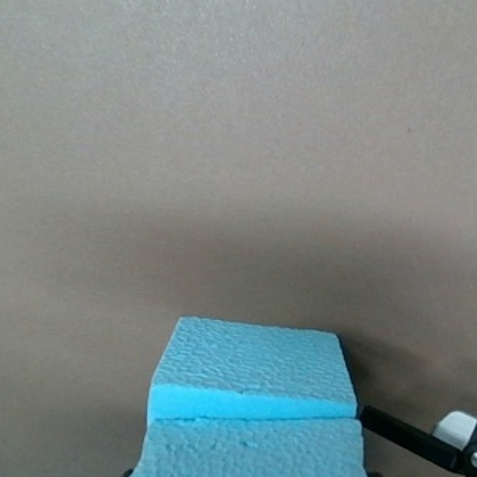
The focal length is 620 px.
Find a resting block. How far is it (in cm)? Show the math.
Position in the image: (221, 368)
Edges: (158, 370), (345, 365)
Span in the image = √((345 − 158)² + (370 − 365)²) = 187 px
Actual span ≈ 6.0 cm
Depth = focal length × actual span ÷ span in the image = 620 × 6.0 ÷ 187 = 19.9 cm
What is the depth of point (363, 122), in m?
0.213
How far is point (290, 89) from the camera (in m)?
0.209
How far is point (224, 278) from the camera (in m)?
0.225
